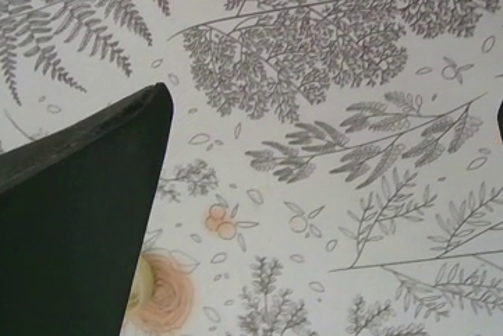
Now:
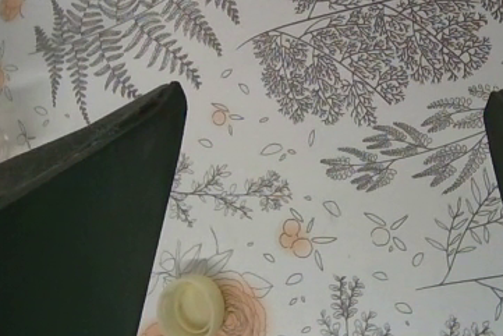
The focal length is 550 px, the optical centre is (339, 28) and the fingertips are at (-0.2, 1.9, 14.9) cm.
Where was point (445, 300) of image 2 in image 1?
[353, 281]
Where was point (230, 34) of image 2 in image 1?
[161, 25]
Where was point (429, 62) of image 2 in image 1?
[350, 67]
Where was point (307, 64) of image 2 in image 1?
[235, 61]
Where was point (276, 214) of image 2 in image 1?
[203, 199]
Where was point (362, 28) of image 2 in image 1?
[289, 30]
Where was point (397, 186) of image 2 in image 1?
[316, 179]
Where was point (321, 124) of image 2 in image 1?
[247, 118]
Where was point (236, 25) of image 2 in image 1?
[166, 17]
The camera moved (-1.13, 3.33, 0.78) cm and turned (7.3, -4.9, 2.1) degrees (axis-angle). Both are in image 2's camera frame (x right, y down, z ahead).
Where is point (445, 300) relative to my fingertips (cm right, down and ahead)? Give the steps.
Match in image 1: (353, 281)
Lens distortion: small
Without the rotation = (353, 281) rotated by (-7.3, 4.9, -2.1) degrees = (414, 372)
Disparity in y = 372 - 300 = 72 px
Pixels from centre = 372 - 28 = 344 px
Depth = (focal length × move down - pixels from centre × move ahead) / disparity = (550 × 3.33 - 344 × 0.78) / 72 = (1831.5 - 268.32) / 72 = 1563.18 / 72 = 21.7 cm
Right of the camera = (x - centre x) × depth / focal length = (445 - 339) × 21.7 / 550 = 4.2 cm
Down from the camera = (y - centre y) × depth / focal length = (300 - 28) × 21.7 / 550 = 10.7 cm
From the fingertips = (right, down, depth) - fingertips = (4.2, 10.7, 21.7) - (-0.2, 1.9, 14.9) = (4.4, 8.8, 6.8) cm
Is that point where the fingertips would close? no
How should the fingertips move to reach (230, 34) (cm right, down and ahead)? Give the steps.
Match in image 1: (161, 25)
Lens distortion: small
Without the rotation = (161, 25) rotated by (-7.3, 4.9, -2.1) degrees = (212, 100)
Disparity in y = 100 - 34 = 66 px
Pixels from centre = 100 - 28 = 72 px
Depth = (focal length × move down - pixels from centre × move ahead) / disparity = (550 × 3.33 - 72 × 0.78) / 66 = (1831.5 - 56.16) / 66 = 1775.34 / 66 = 26.9 cm
Right of the camera = (x - centre x) × depth / focal length = (230 - 339) × 26.9 / 550 = -5.3 cm
Down from the camera = (y - centre y) × depth / focal length = (34 - 28) × 26.9 / 550 = 0.3 cm
From the fingertips = (right, down, depth) - fingertips = (-5.3, 0.3, 26.9) - (-0.2, 1.9, 14.9) = (-5.1, -1.6, 12.0) cm
Is that point where the fingertips would close? no
